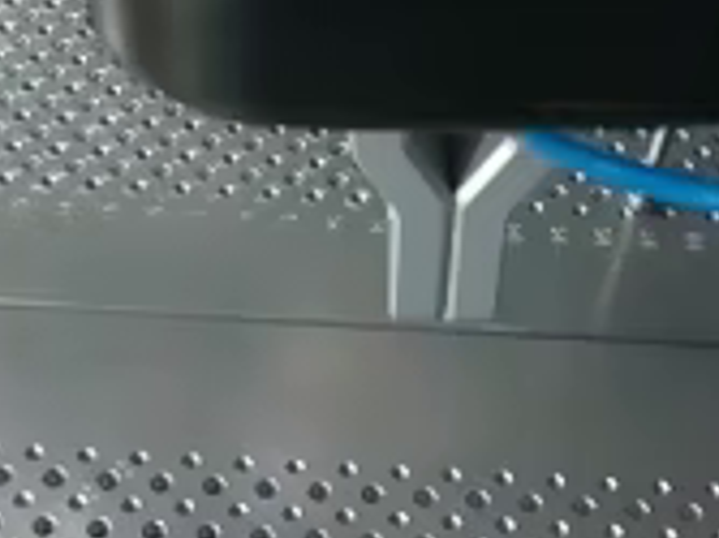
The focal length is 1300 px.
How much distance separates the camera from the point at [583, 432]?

20.4 inches or so.

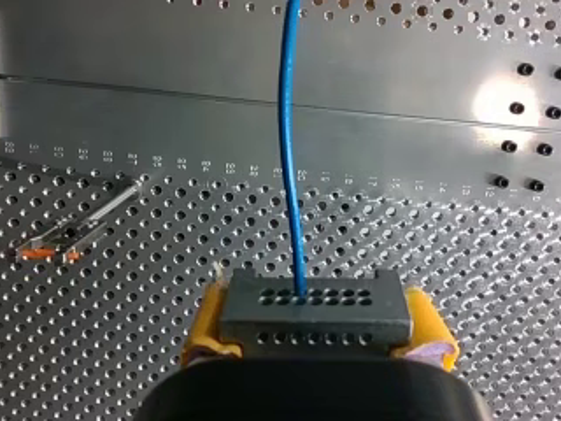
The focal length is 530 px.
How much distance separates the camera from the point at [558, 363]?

18.9 inches or so.

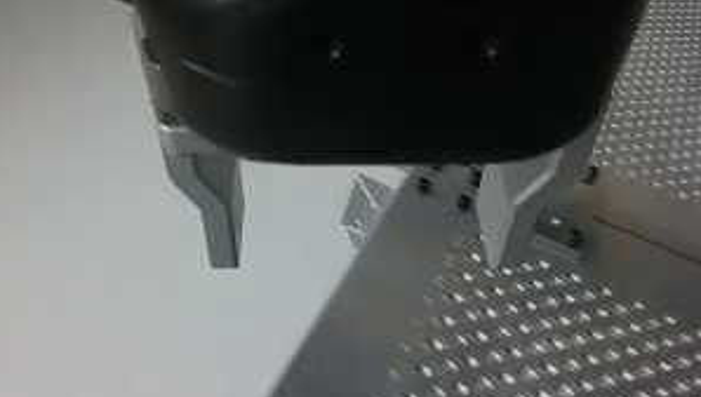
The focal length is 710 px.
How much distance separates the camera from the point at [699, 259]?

19.4 inches or so.

